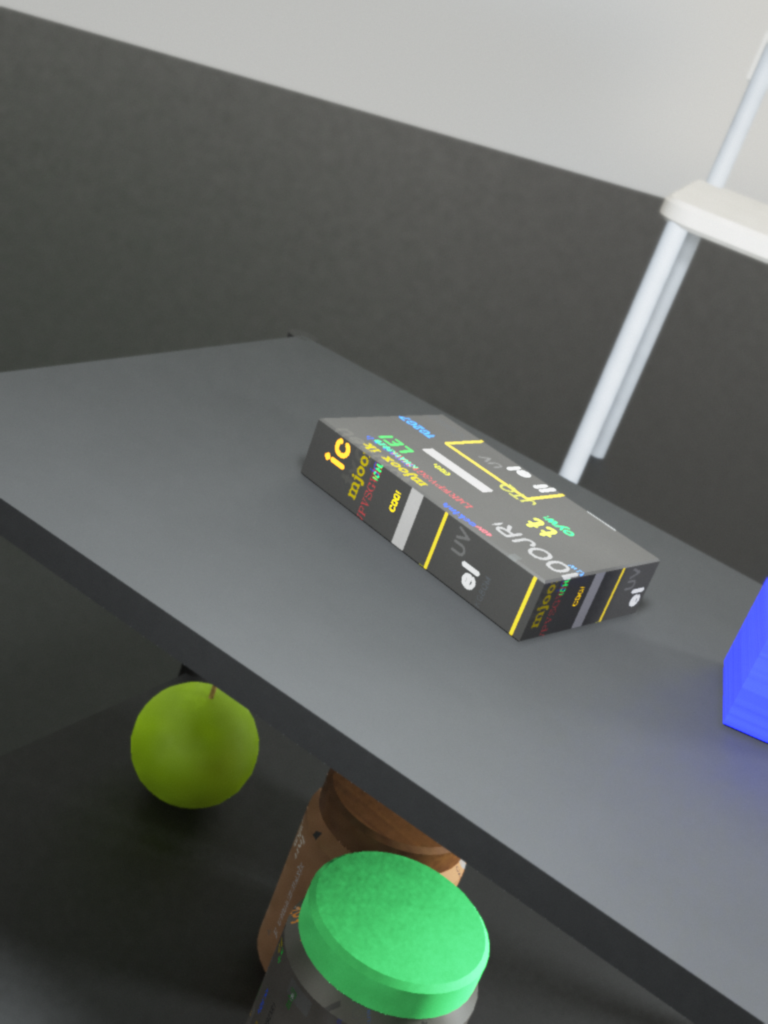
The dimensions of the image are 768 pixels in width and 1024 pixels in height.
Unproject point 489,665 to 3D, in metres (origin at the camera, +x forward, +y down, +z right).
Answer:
(0.416, 0.050, 0.034)

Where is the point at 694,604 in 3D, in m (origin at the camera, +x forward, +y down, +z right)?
(0.519, 0.037, 0.125)

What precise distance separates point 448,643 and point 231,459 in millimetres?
125

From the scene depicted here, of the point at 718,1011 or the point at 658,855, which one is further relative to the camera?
the point at 658,855

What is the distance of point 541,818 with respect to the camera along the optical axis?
0.349m

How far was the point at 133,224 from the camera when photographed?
2.424m

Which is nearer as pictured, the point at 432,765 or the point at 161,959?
the point at 432,765

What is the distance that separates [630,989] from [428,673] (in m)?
0.311

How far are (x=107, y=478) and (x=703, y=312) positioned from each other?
3.346 meters

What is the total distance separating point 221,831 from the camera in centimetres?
62.9

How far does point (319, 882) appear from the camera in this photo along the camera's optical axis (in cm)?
43.2

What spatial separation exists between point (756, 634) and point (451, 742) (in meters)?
0.132

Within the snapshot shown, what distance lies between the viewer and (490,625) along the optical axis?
44.2 centimetres

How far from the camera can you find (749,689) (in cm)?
42.6

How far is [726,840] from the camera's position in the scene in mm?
370

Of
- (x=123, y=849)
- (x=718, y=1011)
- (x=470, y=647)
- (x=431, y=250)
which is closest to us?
(x=718, y=1011)

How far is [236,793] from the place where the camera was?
659 mm

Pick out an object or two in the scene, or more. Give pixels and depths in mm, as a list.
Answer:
- jar [375,948]: 413 mm
